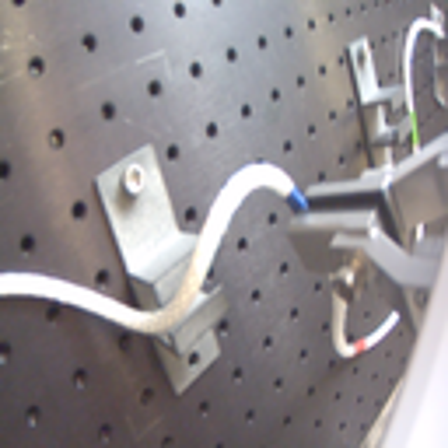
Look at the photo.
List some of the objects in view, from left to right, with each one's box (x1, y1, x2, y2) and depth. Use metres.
- white cable: [0, 164, 304, 336]; 0.119 m
- silver metal bracket: [98, 147, 228, 396]; 0.160 m
- metal bolt: [122, 164, 147, 196]; 0.155 m
- silver metal bracket: [346, 38, 410, 168]; 0.248 m
- white cable: [402, 18, 444, 154]; 0.317 m

